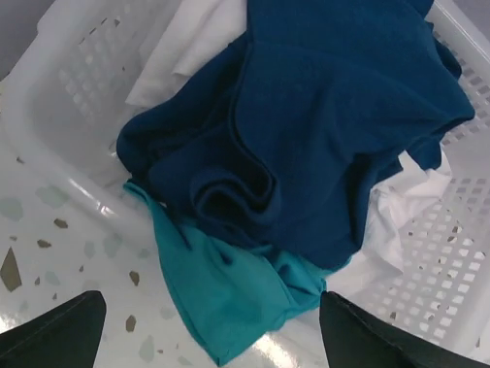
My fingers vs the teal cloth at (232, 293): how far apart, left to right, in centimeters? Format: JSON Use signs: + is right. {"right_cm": 0.9}
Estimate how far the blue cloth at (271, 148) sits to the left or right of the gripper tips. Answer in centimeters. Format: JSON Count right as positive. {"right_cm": 2.9}
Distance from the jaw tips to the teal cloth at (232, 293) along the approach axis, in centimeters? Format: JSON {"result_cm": 3.7}
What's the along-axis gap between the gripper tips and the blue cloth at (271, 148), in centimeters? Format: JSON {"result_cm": 8.4}
